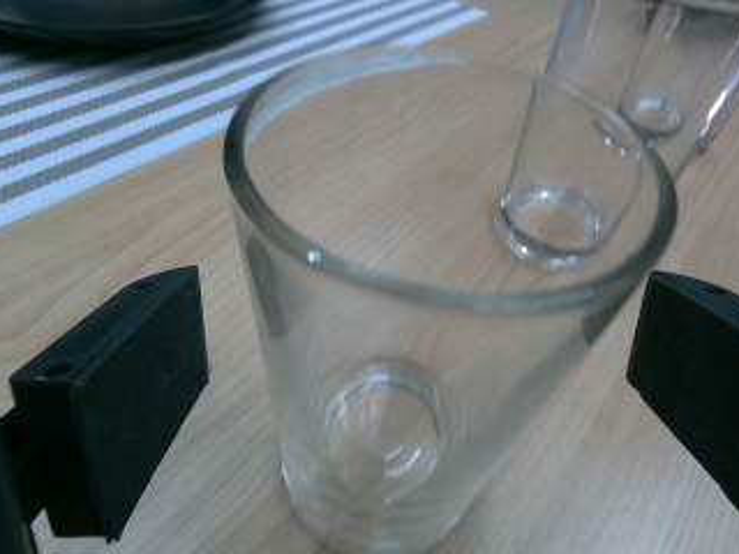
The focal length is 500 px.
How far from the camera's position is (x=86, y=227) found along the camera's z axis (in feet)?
0.68

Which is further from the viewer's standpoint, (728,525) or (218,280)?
(218,280)

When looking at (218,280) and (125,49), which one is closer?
(218,280)

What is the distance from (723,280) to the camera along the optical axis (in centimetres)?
21.9

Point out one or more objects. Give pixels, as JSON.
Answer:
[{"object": "glass", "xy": [379, 347]}]

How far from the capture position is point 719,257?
0.750ft

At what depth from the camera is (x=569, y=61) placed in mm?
165

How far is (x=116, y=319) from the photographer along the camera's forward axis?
7.3 cm

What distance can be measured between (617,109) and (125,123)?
23.3 cm

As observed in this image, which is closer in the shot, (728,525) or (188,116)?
(728,525)

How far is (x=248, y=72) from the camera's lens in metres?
0.31

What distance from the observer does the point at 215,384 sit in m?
0.17

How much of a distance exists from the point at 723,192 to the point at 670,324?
0.763ft

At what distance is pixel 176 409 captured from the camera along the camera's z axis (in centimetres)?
8.5

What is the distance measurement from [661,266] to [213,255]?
194 mm

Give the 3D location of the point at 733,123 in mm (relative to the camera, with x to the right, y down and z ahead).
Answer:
(233, -98, 317)

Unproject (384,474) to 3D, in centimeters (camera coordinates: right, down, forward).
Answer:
(0.3, 3.7, 9.5)

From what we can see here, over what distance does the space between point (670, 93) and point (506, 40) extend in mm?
266
